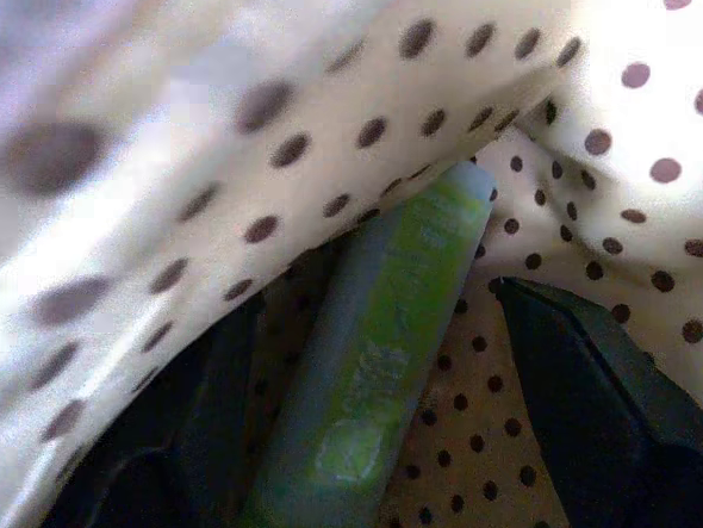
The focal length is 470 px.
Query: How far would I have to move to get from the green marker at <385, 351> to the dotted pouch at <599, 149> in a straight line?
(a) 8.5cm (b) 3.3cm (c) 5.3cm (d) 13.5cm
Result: c
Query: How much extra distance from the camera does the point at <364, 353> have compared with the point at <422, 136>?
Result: 2.4cm.
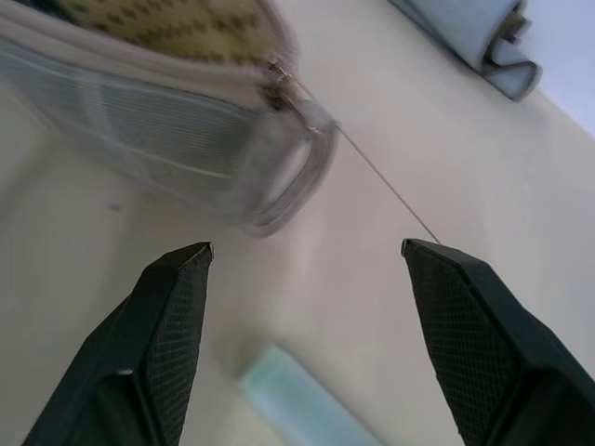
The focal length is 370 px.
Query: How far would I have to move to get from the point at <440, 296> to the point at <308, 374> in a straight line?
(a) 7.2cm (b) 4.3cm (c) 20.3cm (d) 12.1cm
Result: d
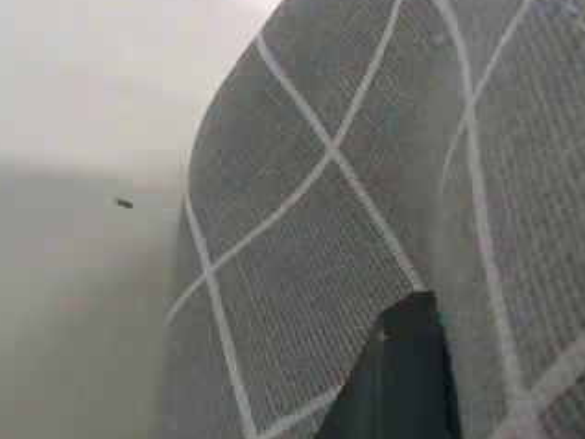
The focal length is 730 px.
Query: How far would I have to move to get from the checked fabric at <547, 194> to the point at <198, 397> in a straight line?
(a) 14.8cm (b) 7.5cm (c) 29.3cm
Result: b
